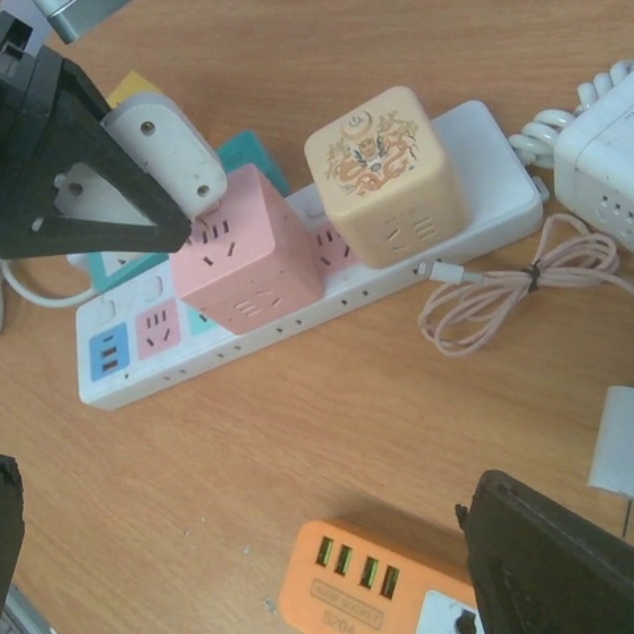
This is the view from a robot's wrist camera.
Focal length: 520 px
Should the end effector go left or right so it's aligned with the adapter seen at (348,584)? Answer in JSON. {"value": "right"}
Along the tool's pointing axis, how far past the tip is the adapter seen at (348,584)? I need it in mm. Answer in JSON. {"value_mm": 81}
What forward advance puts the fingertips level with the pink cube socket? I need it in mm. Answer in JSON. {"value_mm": 160}
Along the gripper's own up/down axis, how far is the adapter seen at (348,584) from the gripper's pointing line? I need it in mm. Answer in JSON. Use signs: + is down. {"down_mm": 134}
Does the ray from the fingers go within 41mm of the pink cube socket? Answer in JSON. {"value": true}
